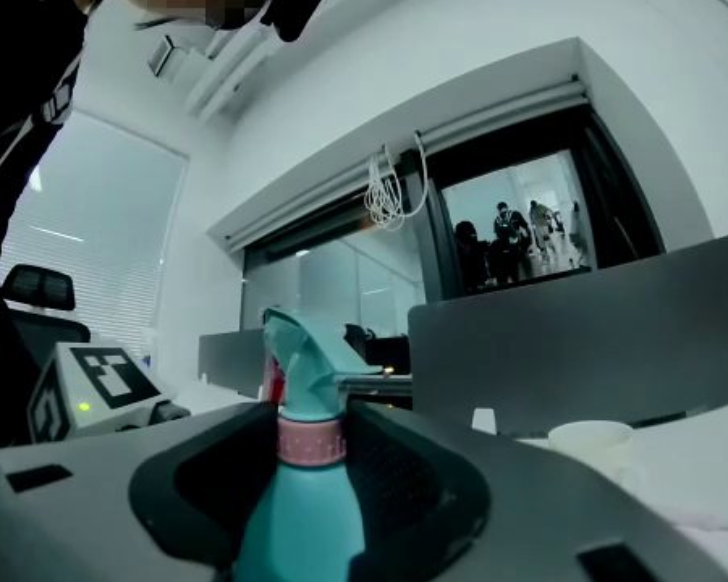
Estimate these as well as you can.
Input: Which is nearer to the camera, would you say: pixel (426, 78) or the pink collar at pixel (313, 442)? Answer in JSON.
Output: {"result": "pink collar at pixel (313, 442)"}
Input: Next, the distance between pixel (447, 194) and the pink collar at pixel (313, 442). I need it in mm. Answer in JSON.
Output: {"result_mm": 1247}
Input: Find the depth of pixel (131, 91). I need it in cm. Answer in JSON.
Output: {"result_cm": 96.8}
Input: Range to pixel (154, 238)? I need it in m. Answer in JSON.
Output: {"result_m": 1.167}
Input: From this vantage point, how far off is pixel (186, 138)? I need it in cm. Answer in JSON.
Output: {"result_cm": 137.0}
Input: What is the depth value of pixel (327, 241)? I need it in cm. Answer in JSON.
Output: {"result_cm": 148.2}
